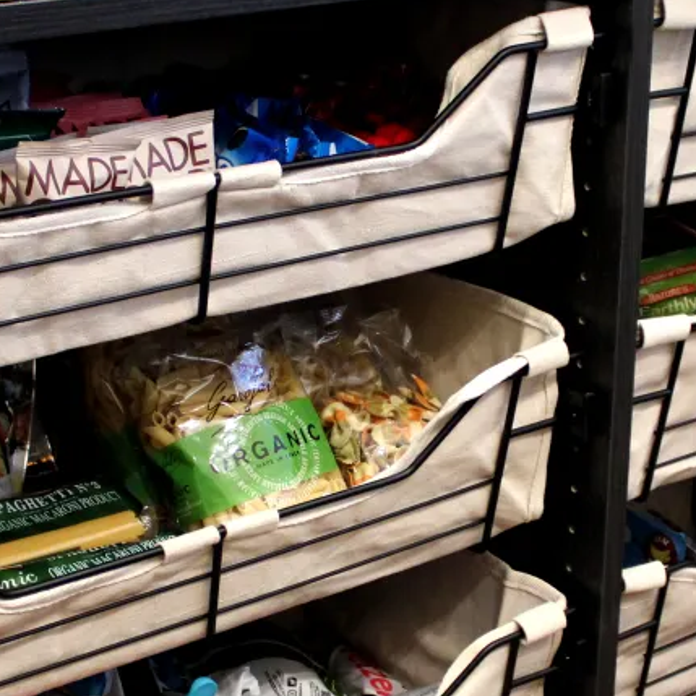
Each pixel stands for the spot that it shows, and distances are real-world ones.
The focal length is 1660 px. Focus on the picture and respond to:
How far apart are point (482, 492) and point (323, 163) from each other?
33 centimetres

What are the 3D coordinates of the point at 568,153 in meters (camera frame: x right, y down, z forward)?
(0.18, -0.15, 1.33)

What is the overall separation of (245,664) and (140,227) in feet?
1.65

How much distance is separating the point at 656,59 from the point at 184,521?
0.54 metres

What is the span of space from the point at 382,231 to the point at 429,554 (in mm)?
288

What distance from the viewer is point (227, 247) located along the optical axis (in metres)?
1.19

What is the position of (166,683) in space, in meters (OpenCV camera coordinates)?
(-0.16, 0.29, 1.45)

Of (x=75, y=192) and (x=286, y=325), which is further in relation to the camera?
(x=286, y=325)

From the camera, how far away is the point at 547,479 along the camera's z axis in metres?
1.51

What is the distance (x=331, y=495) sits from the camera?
50.5 inches

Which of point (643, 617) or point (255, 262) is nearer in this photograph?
point (255, 262)

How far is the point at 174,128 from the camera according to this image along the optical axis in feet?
4.09

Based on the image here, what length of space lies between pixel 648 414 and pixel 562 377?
86mm

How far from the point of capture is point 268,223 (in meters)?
1.19

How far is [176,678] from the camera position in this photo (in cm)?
146

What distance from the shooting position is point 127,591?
3.96ft

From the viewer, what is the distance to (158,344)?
1.35 m

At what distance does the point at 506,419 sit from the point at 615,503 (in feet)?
0.55

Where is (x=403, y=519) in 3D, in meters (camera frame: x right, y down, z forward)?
(0.04, 0.14, 1.34)

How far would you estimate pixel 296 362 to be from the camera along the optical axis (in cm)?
140
